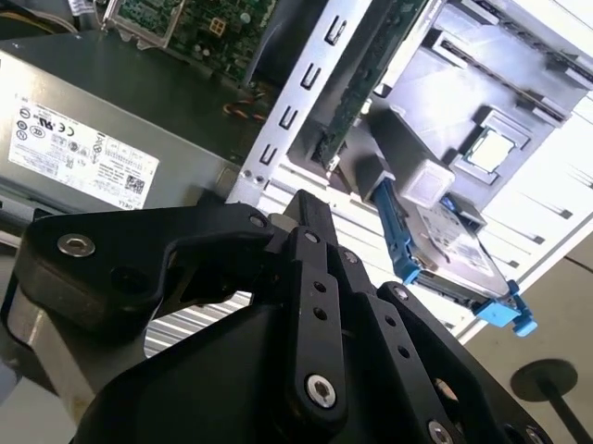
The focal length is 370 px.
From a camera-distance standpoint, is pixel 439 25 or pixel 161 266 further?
pixel 439 25

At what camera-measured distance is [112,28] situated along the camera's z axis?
0.279m

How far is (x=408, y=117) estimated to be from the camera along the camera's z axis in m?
0.342

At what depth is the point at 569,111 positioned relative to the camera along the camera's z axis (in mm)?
337

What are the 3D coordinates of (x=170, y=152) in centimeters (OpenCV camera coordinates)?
(-7.1, -3.9, 20.7)

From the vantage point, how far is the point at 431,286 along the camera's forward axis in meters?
0.259

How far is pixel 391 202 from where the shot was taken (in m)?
0.317

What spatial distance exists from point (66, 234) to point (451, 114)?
1.127 feet

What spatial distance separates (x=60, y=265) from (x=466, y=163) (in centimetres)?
36.4

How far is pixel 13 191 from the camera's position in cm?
21.8

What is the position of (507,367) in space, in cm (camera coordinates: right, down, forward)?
(104.8, 72.7, 179.8)

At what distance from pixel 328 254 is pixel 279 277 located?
26 mm

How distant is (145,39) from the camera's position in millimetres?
282

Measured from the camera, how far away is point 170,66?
0.959 feet

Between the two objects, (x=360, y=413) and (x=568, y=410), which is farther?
(x=568, y=410)

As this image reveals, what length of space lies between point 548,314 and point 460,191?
160.7cm

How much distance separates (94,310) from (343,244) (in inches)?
14.69

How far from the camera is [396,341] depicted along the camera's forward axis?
0.276ft

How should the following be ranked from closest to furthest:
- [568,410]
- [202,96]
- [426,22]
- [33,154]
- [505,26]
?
[33,154], [426,22], [202,96], [505,26], [568,410]

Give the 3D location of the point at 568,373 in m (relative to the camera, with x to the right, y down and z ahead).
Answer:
(1.368, 0.764, 1.820)

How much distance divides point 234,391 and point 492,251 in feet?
1.449

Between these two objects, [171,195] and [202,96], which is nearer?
[171,195]

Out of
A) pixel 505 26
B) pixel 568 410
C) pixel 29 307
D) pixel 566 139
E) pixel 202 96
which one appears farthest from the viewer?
pixel 568 410
